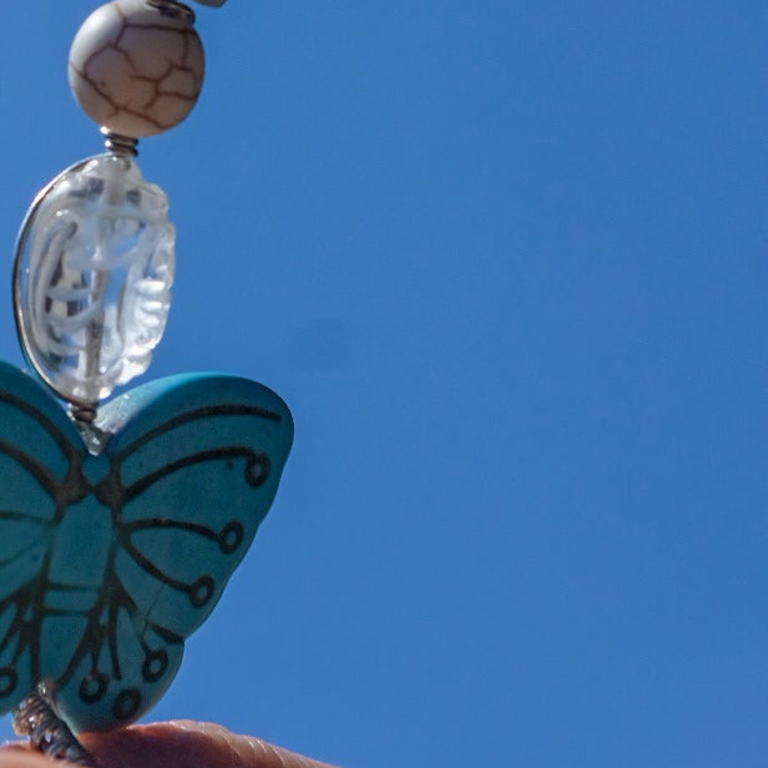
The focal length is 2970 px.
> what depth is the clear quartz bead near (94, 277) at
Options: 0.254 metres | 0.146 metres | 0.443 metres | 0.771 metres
0.254 metres
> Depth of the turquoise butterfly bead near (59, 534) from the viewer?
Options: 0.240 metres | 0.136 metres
0.240 metres
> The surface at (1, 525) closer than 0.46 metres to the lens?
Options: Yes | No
Yes
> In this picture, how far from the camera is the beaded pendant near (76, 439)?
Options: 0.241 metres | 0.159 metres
0.241 metres
